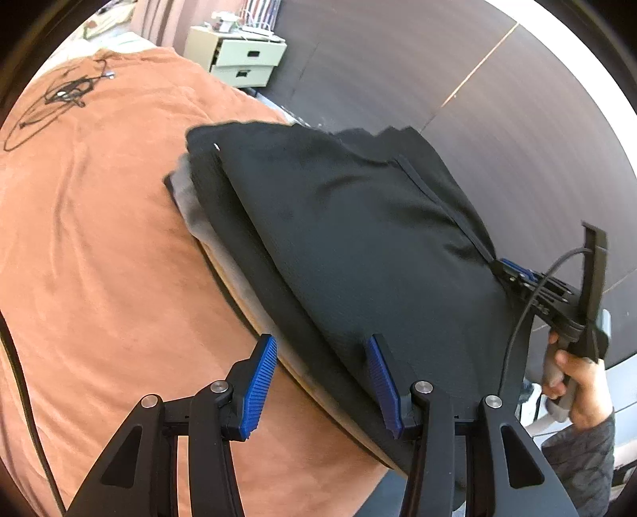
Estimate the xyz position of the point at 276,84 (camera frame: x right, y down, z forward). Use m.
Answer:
(-0.234, -1.049, 1.029)

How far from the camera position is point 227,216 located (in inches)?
5.61

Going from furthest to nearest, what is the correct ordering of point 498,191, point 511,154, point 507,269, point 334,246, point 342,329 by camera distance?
point 498,191 → point 511,154 → point 507,269 → point 334,246 → point 342,329

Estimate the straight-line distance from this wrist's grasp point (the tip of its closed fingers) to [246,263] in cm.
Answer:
6.0

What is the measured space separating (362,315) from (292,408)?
9.6cm

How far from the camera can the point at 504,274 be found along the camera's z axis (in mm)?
209

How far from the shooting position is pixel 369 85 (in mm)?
808

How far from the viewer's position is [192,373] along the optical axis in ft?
0.472

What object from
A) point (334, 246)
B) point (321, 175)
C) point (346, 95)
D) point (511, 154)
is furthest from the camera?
point (346, 95)

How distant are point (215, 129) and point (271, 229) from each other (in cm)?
10.7

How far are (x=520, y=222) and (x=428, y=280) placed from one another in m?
0.997

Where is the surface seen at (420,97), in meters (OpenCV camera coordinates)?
(0.403, -0.713, 0.731)

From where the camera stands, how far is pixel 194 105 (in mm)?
267

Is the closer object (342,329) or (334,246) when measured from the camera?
(342,329)

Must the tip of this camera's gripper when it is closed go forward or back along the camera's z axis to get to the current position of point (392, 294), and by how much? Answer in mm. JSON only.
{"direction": "forward", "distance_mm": 22}

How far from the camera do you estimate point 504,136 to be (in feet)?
2.027

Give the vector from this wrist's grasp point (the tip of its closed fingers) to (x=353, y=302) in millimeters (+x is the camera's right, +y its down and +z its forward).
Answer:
(19, -20, 7)

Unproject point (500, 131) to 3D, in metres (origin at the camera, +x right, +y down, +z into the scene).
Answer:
(0.683, -0.545, 0.617)

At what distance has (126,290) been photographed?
145 millimetres

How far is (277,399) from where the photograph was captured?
16.5cm

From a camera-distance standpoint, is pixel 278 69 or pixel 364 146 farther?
pixel 278 69

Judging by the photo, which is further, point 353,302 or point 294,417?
point 294,417

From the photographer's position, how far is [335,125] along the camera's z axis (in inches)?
40.39

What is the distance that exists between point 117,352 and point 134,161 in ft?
0.657

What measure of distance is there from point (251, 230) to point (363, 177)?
0.111 metres

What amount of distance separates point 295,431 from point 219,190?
179 millimetres

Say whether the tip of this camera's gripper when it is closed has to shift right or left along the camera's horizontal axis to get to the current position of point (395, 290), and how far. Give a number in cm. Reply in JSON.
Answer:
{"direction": "right", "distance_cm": 4.9}
